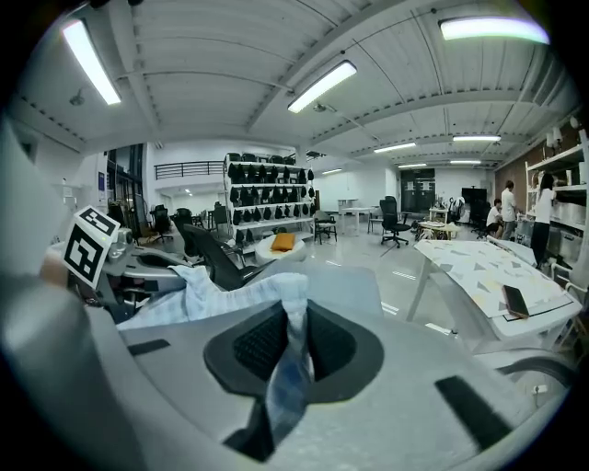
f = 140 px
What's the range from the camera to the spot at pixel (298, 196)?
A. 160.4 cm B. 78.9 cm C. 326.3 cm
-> C. 326.3 cm
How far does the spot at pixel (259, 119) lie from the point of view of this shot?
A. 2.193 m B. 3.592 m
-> A. 2.193 m
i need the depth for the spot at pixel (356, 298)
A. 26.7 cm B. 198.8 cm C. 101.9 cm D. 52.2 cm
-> D. 52.2 cm
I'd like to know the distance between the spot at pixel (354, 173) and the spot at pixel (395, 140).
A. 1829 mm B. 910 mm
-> A. 1829 mm
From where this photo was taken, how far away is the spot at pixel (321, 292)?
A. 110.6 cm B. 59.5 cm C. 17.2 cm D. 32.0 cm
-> B. 59.5 cm
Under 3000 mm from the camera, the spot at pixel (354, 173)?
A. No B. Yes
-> A. No
